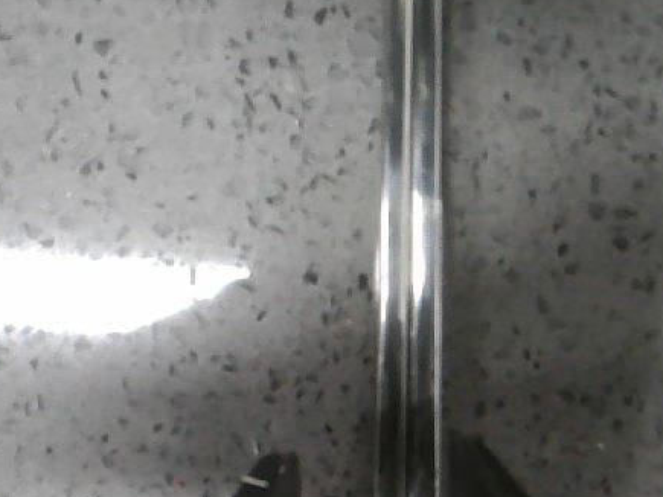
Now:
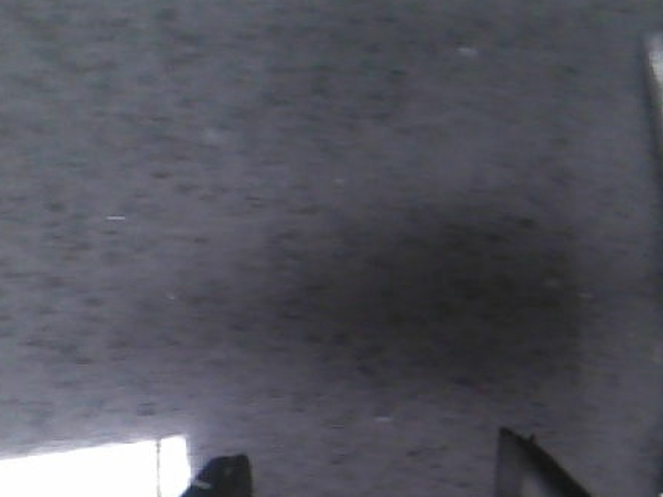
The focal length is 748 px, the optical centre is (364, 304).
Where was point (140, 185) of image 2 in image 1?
out of view
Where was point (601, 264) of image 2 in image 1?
out of view
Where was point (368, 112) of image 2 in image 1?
out of view
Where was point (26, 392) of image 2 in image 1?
out of view
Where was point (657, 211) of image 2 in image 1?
out of view
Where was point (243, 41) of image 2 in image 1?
out of view
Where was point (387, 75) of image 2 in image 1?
out of view
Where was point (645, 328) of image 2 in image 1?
out of view
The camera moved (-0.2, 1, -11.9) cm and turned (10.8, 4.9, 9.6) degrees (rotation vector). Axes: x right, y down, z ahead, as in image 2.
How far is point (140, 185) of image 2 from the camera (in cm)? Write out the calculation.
Same point in image 1: out of view, so can't triangulate
Depth by eye ≈ 23.4 cm
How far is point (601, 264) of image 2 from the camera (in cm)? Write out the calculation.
Same point in image 1: out of view, so can't triangulate
Depth by eye ≈ 25.9 cm
